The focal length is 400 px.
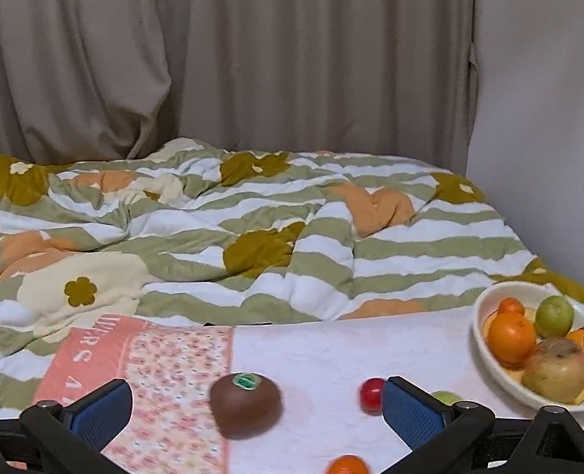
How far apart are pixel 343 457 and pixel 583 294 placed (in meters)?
0.638

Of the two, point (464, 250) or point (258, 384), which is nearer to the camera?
point (258, 384)

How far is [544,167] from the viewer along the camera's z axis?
1011mm

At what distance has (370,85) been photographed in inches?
55.39

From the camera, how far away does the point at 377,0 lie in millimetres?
1209

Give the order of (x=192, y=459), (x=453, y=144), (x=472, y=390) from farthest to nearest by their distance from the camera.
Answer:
(x=453, y=144) > (x=472, y=390) > (x=192, y=459)

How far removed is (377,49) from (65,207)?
1.146m

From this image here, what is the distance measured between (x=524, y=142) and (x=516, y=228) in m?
0.284

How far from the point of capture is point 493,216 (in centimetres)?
102.1

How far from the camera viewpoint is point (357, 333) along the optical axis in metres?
0.425

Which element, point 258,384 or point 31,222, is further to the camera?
point 31,222

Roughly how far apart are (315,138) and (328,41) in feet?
1.242

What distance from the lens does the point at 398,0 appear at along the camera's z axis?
1237 millimetres

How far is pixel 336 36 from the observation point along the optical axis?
1.285m

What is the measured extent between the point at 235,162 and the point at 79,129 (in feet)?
1.867

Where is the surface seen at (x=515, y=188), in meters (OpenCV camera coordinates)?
(0.735, -0.180, 1.166)

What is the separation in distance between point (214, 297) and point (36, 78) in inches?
40.95

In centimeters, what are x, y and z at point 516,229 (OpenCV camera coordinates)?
(74.2, -4.8, 117.8)

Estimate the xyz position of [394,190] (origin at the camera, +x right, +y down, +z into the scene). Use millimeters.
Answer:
(280, -131, 1065)

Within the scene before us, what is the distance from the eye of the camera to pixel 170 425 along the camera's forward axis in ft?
1.031

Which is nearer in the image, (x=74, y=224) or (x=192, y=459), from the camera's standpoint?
(x=192, y=459)

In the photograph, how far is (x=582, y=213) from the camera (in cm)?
86.9

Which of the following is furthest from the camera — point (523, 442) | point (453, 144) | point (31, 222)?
point (453, 144)
